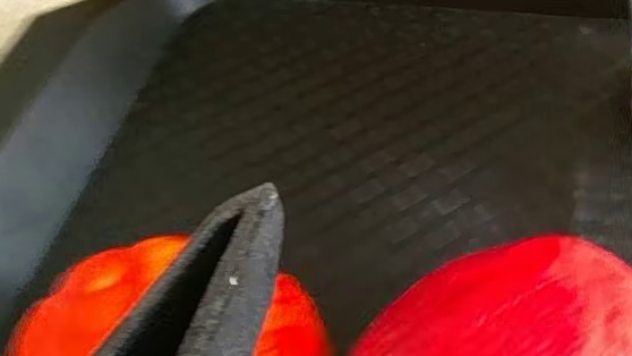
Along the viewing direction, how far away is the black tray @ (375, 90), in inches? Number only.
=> 11.9
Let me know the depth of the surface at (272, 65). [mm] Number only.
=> 322
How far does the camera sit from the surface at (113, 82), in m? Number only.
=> 0.318
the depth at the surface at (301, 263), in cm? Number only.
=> 25.6
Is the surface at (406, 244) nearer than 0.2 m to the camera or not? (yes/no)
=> no
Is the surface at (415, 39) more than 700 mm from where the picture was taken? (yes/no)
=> no
